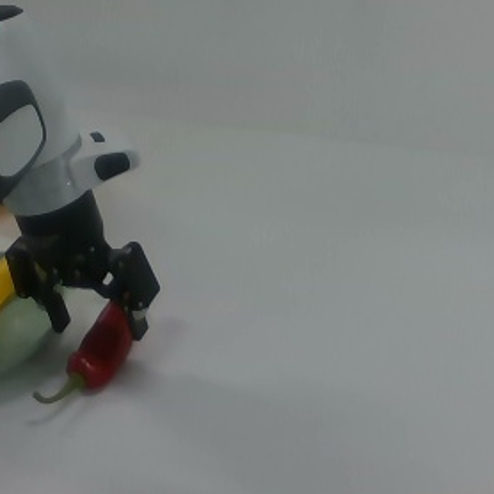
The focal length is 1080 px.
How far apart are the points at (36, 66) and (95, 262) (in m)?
0.201
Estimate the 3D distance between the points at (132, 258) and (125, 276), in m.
0.018
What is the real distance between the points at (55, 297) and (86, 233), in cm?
12.4
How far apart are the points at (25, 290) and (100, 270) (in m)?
0.102
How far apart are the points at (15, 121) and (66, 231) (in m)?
0.150
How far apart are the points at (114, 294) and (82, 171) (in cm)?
13.1
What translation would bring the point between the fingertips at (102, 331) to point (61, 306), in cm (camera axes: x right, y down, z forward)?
-4.2, -2.3, 1.2
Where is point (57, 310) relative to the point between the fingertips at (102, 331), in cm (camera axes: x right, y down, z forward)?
-4.5, -2.0, 0.7
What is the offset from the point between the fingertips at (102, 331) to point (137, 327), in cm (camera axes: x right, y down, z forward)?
3.7, -0.8, -3.5
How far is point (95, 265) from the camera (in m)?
0.999
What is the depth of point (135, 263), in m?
0.990
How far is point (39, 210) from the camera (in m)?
0.943
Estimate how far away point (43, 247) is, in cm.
97.3
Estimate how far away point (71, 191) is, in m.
0.948
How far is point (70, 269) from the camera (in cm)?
101.5
